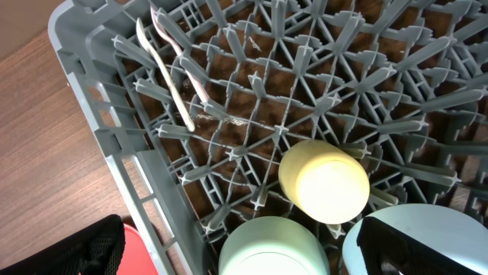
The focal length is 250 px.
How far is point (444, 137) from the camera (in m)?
0.289
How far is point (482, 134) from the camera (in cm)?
28.9
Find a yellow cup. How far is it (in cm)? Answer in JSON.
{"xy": [324, 179], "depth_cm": 19.4}
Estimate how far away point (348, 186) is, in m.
0.192
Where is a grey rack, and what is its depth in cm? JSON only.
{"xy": [115, 130], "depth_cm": 26.6}
